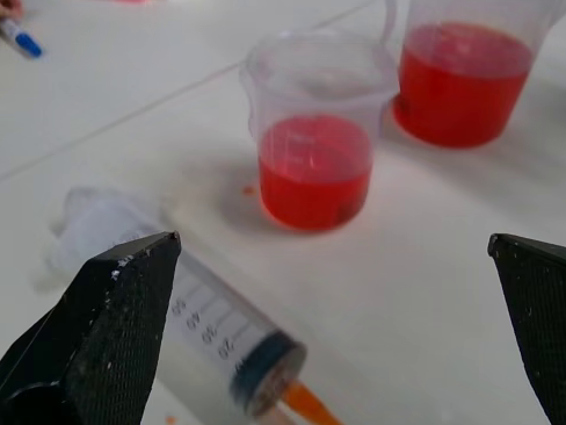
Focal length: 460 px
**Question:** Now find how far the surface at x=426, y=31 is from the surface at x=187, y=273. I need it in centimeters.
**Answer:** About 21.7cm

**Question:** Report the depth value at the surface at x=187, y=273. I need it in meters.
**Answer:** About 0.224m

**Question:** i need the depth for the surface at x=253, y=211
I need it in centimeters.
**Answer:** About 28.7cm

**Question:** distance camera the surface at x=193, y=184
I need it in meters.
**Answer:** About 0.306m

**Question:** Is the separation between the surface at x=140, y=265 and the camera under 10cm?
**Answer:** Yes

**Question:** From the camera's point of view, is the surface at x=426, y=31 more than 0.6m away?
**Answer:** No

